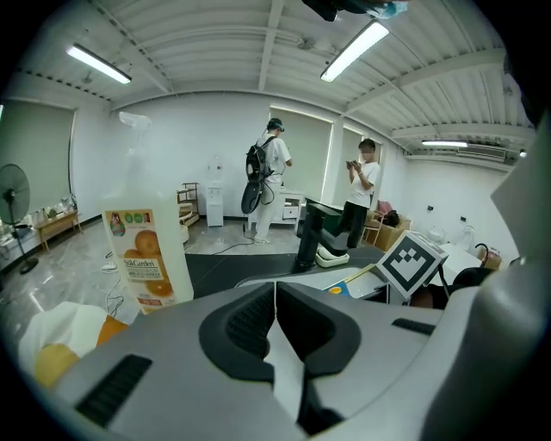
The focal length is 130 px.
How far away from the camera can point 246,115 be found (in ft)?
7.646

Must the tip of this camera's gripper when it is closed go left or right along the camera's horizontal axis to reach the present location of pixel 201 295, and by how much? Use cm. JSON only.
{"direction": "left", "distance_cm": 16.9}

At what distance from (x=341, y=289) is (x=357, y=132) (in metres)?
4.259

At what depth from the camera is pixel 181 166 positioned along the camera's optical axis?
92.54 inches

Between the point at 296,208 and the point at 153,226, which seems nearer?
the point at 153,226

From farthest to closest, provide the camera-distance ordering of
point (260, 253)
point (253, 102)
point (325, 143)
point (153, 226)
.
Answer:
point (325, 143) → point (253, 102) → point (260, 253) → point (153, 226)

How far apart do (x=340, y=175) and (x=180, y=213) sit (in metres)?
3.629

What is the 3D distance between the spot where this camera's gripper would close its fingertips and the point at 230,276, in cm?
25.7

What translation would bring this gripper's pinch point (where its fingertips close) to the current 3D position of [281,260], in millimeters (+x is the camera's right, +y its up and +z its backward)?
(13, -84, -298)

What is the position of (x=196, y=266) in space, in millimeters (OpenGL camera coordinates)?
(-219, -137, -322)

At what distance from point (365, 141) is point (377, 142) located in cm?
273.5

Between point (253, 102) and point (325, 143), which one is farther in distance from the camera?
point (325, 143)

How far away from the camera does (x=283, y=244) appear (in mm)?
2168

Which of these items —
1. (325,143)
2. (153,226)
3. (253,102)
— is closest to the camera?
(153,226)

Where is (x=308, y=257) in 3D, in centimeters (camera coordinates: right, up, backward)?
(10.5, -12.3, -38.5)

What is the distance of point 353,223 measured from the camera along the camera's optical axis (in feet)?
5.991

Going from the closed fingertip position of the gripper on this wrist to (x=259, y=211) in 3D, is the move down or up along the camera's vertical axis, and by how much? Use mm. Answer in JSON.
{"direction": "up", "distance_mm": 153}

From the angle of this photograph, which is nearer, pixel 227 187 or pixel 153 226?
pixel 153 226

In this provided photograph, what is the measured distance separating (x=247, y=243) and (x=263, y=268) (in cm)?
175.0

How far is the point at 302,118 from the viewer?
2598mm

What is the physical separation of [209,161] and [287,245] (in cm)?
206.2

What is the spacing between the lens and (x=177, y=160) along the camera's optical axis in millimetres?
2294

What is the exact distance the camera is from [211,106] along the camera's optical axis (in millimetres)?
2093

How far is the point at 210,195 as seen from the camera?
88.54 inches

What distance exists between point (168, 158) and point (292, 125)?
2.875 meters

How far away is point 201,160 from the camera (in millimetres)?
2422

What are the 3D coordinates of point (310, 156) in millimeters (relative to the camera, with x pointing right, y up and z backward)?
(870, 1507, -2933)
